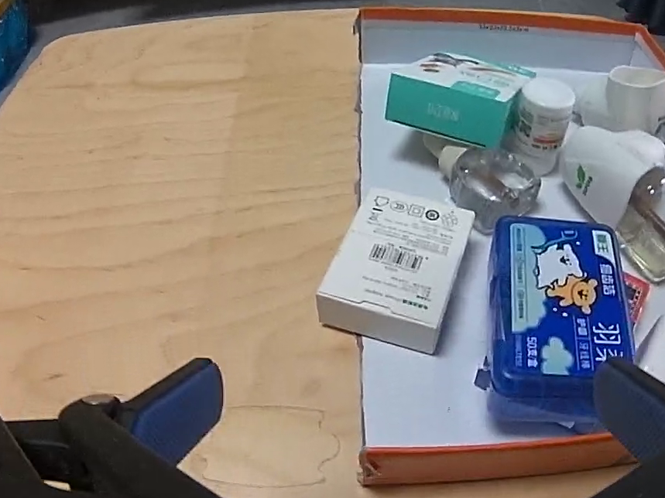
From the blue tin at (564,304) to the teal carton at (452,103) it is 14 centimeters.
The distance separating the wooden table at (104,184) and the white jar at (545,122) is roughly 28 centimeters.
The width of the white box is 6 centimeters.
